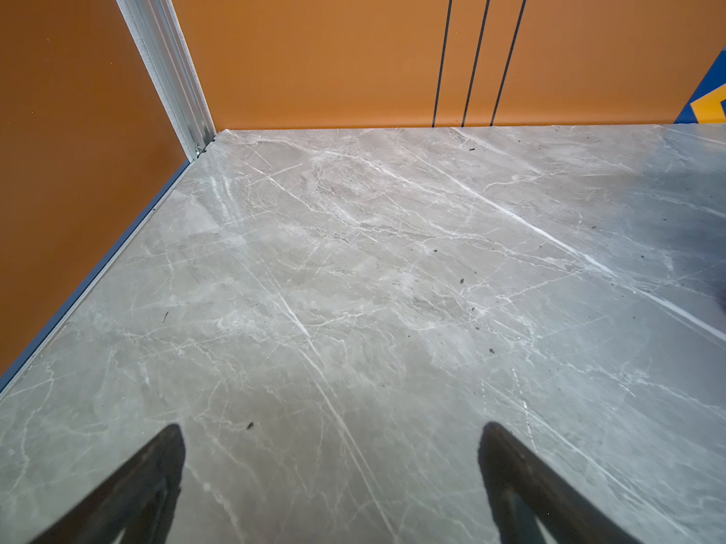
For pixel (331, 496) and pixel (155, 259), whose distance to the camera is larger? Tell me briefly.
Pixel (155, 259) is more distant.

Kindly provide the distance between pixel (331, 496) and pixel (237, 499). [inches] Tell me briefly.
~1.8 inches

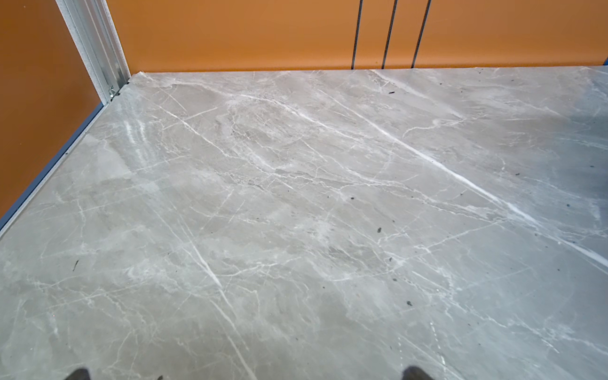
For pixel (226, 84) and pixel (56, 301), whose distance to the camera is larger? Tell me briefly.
Pixel (226, 84) is more distant.

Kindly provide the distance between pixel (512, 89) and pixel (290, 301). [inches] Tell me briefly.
~12.7 inches

